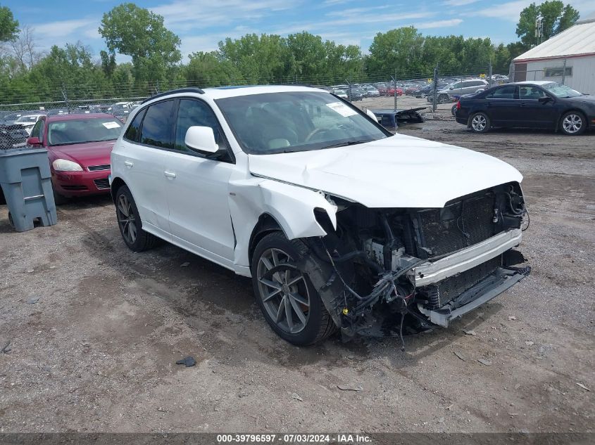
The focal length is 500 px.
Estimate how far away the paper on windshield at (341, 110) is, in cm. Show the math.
Edges: (325, 105), (357, 113)
Actual size ≈ 33.7 cm
Size in the image = √((357 − 325)² + (113 − 105)²) = 33 px
Depth = focal length × actual size / size in the image = 500 × 33.7 / 33 = 510.6 cm
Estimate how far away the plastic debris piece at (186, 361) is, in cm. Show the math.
Edges: (176, 364), (196, 360)
Actual size ≈ 15.3 cm
Size in the image = √((196 − 176)² + (364 − 360)²) = 20 px
Depth = focal length × actual size / size in the image = 500 × 15.3 / 20 = 382.5 cm
